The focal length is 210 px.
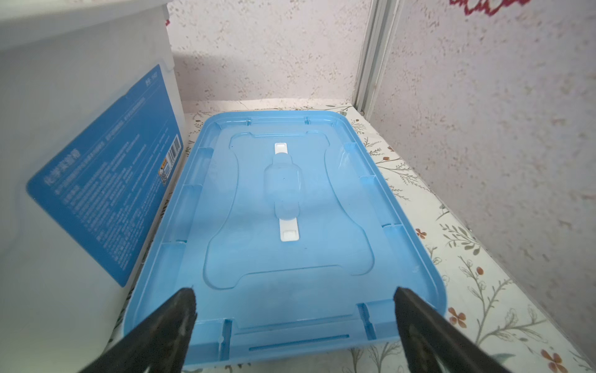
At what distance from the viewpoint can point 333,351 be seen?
150mm

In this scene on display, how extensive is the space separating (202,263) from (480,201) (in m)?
0.345

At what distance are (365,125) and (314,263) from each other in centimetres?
28.7

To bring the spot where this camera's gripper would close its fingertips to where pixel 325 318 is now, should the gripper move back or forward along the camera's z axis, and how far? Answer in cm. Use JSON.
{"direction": "forward", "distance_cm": 6.8}

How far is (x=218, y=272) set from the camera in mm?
186

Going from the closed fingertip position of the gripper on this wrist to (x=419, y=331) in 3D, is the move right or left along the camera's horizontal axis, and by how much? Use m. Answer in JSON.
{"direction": "right", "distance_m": 0.047}

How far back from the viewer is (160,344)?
7.2 centimetres

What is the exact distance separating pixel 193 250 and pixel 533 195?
35.7 cm

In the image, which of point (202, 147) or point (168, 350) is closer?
point (168, 350)

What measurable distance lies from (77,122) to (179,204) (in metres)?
0.125

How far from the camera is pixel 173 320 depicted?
7.8 centimetres

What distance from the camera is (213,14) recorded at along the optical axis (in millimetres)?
359

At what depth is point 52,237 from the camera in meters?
0.105

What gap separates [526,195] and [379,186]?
0.152m

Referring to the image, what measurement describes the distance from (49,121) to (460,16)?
42.5 cm

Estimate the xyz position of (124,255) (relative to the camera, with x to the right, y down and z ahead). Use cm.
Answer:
(-13.4, 5.4, 16.3)

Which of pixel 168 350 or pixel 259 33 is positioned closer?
pixel 168 350

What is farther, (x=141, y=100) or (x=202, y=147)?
(x=202, y=147)

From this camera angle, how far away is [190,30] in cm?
36.6

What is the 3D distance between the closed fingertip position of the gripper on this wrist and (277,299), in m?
0.089

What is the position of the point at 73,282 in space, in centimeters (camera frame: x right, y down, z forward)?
(-12.6, 5.3, 11.7)

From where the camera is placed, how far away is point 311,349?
0.145 m

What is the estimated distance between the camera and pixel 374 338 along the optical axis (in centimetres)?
15.0

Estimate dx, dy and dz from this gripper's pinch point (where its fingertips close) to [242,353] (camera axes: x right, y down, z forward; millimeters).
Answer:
(-36, 61, 49)

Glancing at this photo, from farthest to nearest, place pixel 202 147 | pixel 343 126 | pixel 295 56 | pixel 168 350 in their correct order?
1. pixel 295 56
2. pixel 343 126
3. pixel 202 147
4. pixel 168 350

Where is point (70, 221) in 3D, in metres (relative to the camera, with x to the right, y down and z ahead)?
(-0.125, 0.021, 0.115)

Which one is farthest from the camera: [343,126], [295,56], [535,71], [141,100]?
[295,56]
